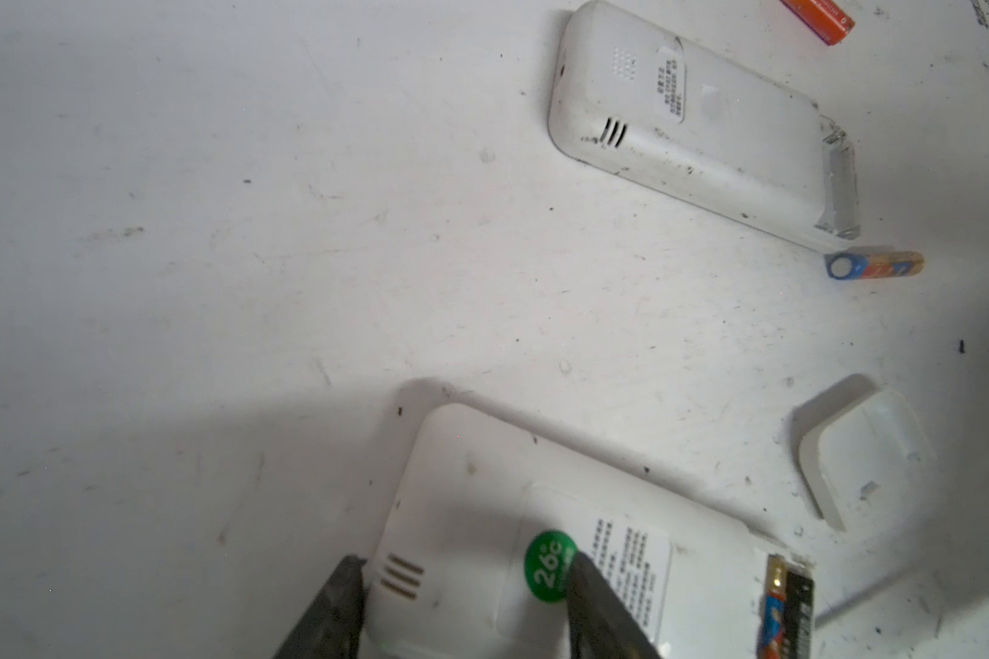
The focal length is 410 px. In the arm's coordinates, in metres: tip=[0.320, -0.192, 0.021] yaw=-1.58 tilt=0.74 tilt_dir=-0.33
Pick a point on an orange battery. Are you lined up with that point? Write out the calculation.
Orange battery: at (835, 27)
Going straight down, the gripper lands at: (458, 575)
Gap right in the picture ≈ 0.185 m
Gap up in the picture ≈ 0.204 m
Picture right, in the arm's axes = (cos(yaw), sin(yaw)) = (cos(-1.58), sin(-1.58)) = (-0.009, -1.000)
Picture up, in the arm's axes = (-sin(yaw), cos(yaw)) = (1.000, -0.009)
Move = gap right × picture right + gap up × picture up = 0.185 × (-0.009, -1.000) + 0.204 × (1.000, -0.009) = (0.202, -0.187) m
Goal = tip + move = (0.320, -0.192) + (0.202, -0.187) = (0.522, -0.379) m
Length of the move = √(0.202² + (-0.187)²) = 0.275 m
Lined up (within 0.02 m)? 0.275 ≥ 0.02, so no
